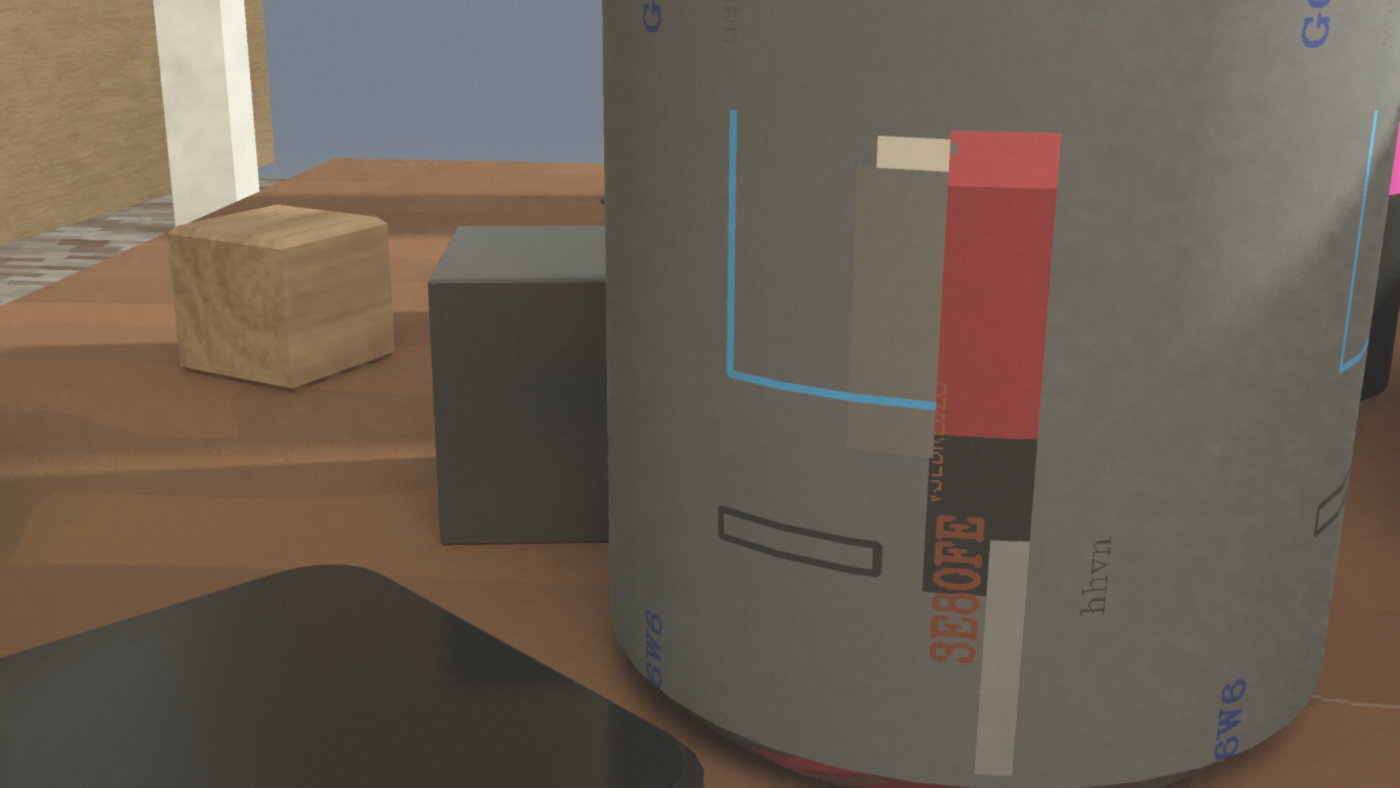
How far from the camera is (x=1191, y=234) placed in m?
0.13

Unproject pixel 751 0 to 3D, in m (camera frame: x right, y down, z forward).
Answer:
(0.005, -0.035, 0.135)

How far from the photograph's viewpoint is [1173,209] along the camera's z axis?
0.431 ft

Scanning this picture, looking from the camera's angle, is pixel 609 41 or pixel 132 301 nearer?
pixel 609 41

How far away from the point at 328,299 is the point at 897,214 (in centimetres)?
18.4

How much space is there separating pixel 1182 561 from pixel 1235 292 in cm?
2.6

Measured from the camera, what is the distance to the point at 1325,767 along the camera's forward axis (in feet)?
0.53

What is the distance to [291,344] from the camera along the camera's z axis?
0.29 metres

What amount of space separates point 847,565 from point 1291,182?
5.3 cm

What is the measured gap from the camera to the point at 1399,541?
0.22 metres

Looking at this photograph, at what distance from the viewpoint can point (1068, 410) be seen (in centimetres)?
13.6

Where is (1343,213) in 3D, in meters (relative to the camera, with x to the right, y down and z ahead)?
(0.060, -0.017, 0.141)

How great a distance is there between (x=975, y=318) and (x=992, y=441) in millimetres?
12

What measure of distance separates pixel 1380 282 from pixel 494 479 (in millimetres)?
174

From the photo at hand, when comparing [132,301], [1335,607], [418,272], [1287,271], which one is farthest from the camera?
[418,272]

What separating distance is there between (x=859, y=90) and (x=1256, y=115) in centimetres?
3.5

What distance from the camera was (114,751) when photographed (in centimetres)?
14.9

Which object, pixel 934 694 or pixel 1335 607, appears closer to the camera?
pixel 934 694

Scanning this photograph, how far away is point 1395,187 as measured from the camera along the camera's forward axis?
0.28 meters

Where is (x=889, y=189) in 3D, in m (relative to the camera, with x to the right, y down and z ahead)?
(0.017, -0.018, 0.133)

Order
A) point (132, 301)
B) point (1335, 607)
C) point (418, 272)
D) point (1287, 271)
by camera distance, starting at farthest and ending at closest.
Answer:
point (418, 272)
point (132, 301)
point (1335, 607)
point (1287, 271)

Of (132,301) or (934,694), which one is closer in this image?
(934,694)

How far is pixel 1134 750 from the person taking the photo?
147 millimetres
